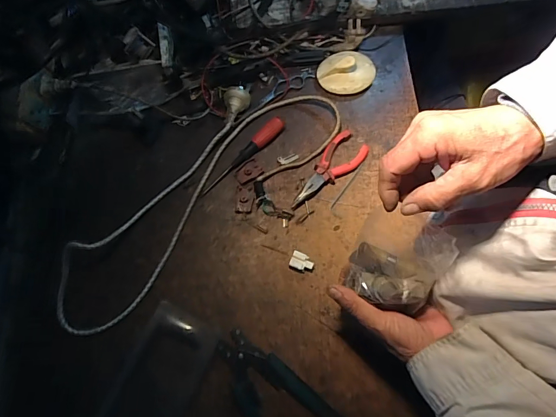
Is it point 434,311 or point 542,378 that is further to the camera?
point 434,311

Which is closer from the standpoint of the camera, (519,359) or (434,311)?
(519,359)

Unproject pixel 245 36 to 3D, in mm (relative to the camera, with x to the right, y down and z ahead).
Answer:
(-51, -269, 582)

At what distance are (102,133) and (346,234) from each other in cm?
39.4

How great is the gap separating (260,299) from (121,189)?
0.254 metres

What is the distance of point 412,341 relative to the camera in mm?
386

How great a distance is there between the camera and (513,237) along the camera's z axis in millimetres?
341

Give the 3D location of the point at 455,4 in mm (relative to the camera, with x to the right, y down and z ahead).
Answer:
(285, -330, 620)

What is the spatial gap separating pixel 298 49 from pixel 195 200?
294 millimetres

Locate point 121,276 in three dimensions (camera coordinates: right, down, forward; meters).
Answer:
(-0.211, 0.092, 0.502)

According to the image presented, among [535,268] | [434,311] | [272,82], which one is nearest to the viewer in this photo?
[535,268]

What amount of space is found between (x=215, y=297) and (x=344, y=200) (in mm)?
227

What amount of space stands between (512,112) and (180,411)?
463mm

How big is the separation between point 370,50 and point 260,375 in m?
0.519

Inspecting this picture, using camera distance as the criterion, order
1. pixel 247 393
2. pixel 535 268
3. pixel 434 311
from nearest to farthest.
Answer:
pixel 535 268 < pixel 434 311 < pixel 247 393

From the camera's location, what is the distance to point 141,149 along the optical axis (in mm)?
565

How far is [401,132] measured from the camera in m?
0.588

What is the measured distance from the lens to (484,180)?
300mm

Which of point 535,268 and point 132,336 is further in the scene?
point 132,336

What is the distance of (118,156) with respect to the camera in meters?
0.555

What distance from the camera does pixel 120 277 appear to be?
1.643 ft

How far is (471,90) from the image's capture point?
1.089m

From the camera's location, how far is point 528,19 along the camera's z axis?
38.83 inches
